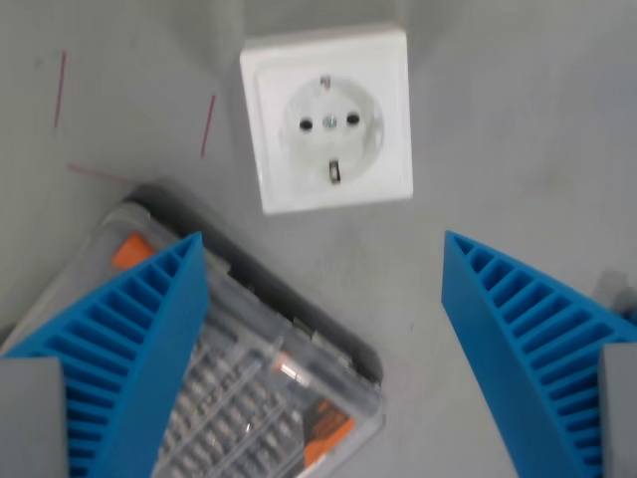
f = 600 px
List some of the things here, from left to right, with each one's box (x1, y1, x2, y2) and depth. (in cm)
1. clear plastic organizer case: [0, 203, 383, 478], 31.0 cm
2. white power socket: [241, 25, 413, 214], 23.8 cm

